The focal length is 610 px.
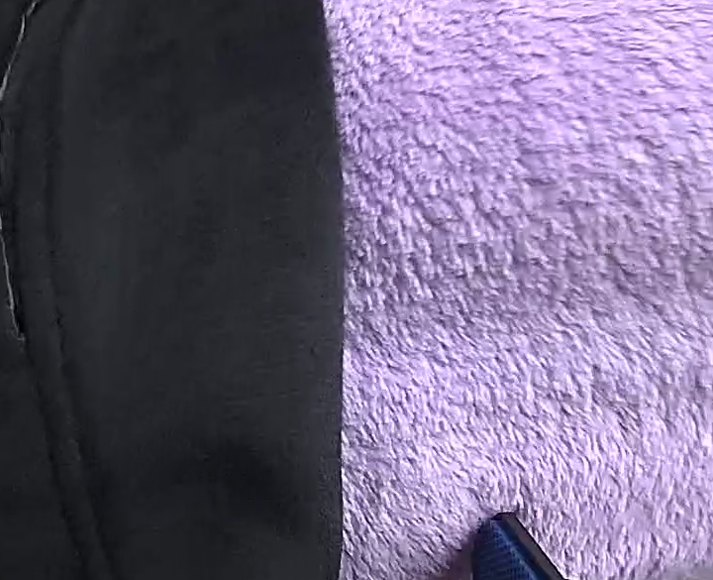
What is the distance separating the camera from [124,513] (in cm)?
10.8

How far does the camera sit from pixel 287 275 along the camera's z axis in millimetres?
112

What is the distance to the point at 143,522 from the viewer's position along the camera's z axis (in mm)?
108

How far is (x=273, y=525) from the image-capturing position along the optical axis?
0.357 feet

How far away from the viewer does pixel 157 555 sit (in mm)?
108

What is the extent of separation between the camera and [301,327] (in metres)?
0.111

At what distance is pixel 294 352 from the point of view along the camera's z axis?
11.0cm

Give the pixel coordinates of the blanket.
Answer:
[686, 140]
